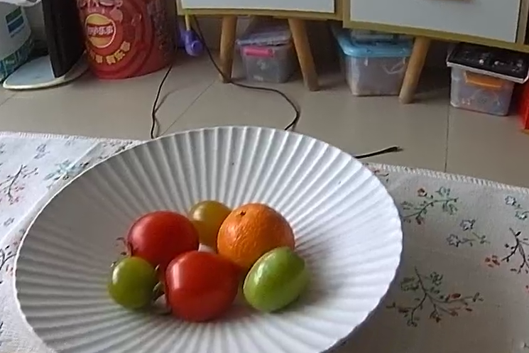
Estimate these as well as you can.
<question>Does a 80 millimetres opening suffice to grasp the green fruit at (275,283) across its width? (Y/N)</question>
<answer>Y</answer>
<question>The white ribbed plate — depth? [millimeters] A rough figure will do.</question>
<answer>292 millimetres</answer>
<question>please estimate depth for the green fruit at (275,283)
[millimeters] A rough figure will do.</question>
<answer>247 millimetres</answer>
